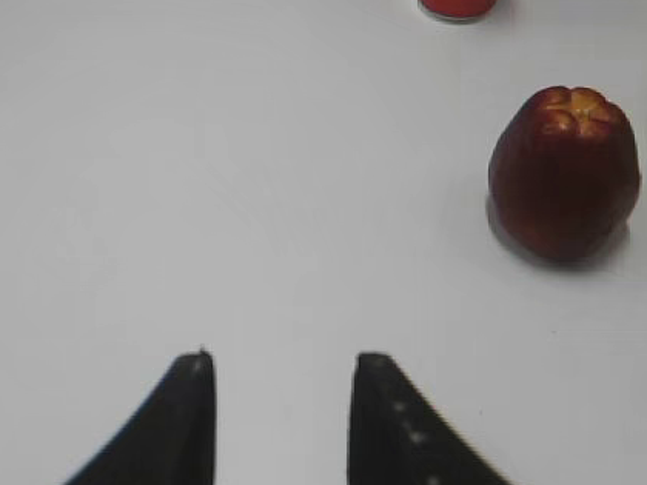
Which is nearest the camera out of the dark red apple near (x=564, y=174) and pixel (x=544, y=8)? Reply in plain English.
From the camera's viewpoint, the closer of the dark red apple near (x=564, y=174) and pixel (x=544, y=8) is the dark red apple near (x=564, y=174).
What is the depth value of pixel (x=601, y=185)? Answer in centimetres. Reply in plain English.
The z-distance from the camera to pixel (x=601, y=185) is 35.1 cm.
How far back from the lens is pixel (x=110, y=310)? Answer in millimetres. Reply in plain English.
Pixel (x=110, y=310) appears at a camera distance of 364 mm.
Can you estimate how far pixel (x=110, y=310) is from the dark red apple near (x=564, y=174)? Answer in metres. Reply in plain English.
The distance separating the dark red apple near (x=564, y=174) and pixel (x=110, y=310) is roughly 0.221 m.
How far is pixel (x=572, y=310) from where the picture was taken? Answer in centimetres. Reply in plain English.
From the viewpoint of this photo, pixel (x=572, y=310) is 37.8 cm away.
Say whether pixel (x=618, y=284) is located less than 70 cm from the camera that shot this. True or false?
true
